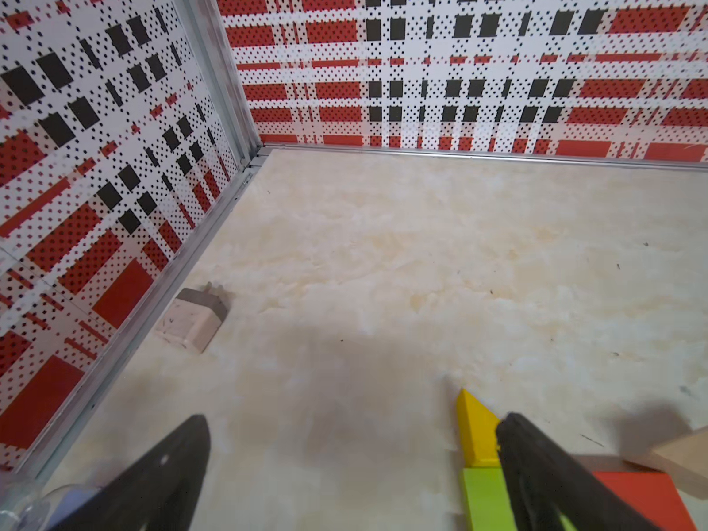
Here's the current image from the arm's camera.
Prompt: The beige plug cube and the yellow triangle near 472,429: which of them is farther from the lens?
Response: the beige plug cube

Prompt: Give me the range from the camera to the tan triangle near 701,459.
Response: approx. 16.7 centimetres

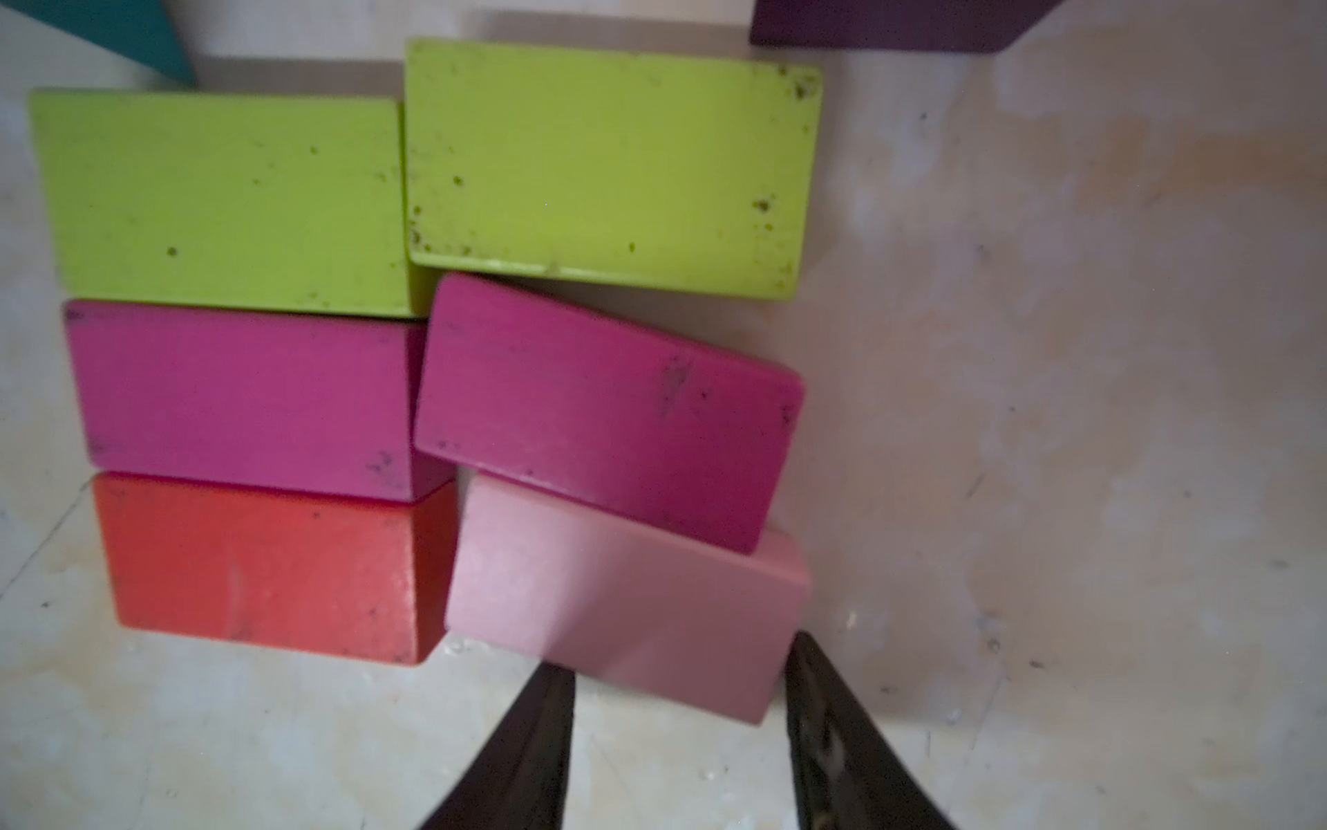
Prompt: Give me the range from the camera to the pink block.
Response: approx. 8.0 centimetres

